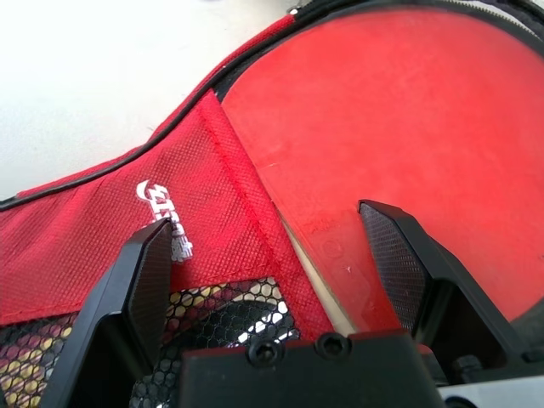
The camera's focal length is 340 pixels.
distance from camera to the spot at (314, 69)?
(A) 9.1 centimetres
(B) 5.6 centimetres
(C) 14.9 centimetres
(C)
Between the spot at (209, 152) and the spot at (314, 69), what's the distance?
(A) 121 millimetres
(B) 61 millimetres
(B)
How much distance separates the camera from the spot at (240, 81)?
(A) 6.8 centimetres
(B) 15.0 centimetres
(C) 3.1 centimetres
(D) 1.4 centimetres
(B)
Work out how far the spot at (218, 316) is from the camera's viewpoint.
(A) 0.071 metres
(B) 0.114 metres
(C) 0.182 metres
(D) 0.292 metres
(B)
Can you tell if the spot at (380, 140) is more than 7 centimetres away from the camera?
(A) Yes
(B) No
(A)
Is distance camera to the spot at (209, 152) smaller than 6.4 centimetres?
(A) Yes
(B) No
(B)
